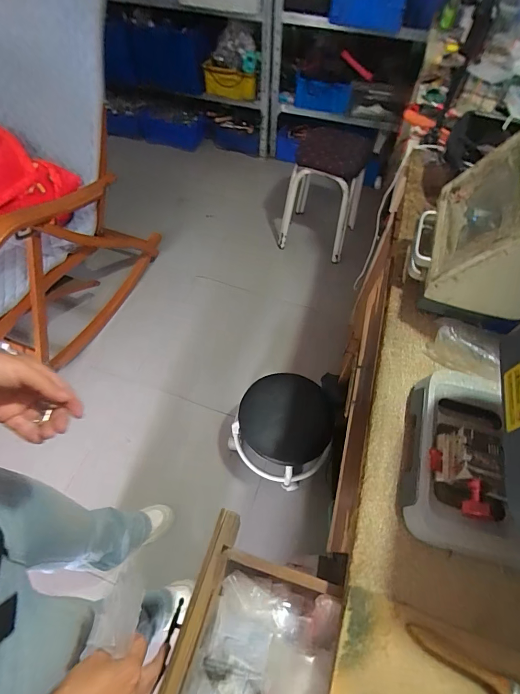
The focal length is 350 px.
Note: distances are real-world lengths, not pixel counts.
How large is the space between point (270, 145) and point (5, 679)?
97.36 inches

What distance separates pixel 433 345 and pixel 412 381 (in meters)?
0.081

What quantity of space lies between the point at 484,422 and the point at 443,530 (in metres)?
0.162

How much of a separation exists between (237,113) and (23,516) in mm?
2239

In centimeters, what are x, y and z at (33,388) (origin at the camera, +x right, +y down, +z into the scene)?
(-23.0, 4.2, 35.8)

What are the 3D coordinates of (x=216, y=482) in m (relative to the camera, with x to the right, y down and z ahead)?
(-0.154, 0.476, 1.236)

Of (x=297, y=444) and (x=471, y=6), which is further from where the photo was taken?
(x=471, y=6)

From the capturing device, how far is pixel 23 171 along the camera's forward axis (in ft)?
3.982

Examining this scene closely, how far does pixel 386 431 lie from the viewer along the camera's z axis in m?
0.514

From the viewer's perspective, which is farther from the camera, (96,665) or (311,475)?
(311,475)

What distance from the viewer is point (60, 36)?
43.27 inches

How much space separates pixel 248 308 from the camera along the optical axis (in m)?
1.645

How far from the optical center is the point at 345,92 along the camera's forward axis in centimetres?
178.0

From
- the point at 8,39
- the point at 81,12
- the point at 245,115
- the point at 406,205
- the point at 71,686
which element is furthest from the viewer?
the point at 245,115

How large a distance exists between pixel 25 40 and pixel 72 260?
0.697 metres

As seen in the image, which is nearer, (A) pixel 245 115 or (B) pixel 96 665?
(B) pixel 96 665

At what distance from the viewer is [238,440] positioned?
1182 mm

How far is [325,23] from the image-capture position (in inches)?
66.02

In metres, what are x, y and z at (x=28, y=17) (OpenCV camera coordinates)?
(-0.719, -1.021, 1.093)

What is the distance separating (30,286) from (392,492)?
1.172 m

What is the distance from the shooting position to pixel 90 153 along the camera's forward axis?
1270mm

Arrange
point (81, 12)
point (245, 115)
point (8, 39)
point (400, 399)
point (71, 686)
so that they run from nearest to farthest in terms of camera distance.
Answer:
point (71, 686) → point (400, 399) → point (81, 12) → point (8, 39) → point (245, 115)

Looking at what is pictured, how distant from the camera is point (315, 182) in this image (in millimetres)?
1937
